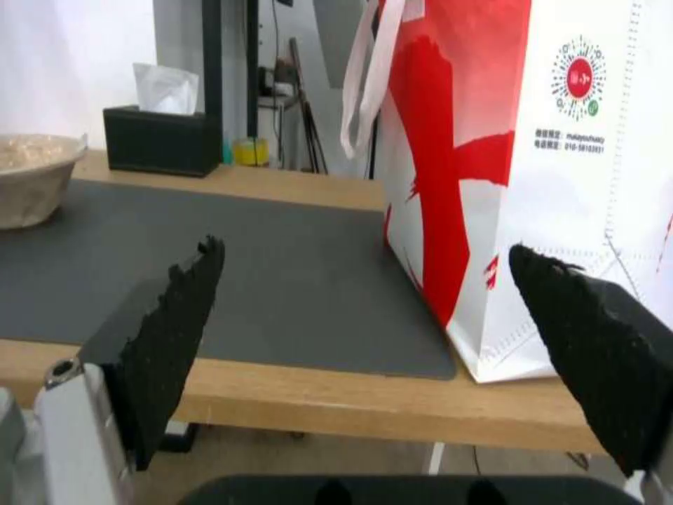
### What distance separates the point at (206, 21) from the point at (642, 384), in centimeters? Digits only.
104.6

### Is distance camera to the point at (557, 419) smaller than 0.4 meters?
Yes.

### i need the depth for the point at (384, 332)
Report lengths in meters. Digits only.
0.345

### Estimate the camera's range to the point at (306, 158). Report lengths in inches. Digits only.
111.1

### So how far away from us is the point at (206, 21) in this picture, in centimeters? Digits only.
89.9

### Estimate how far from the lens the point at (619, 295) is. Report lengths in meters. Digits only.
0.085

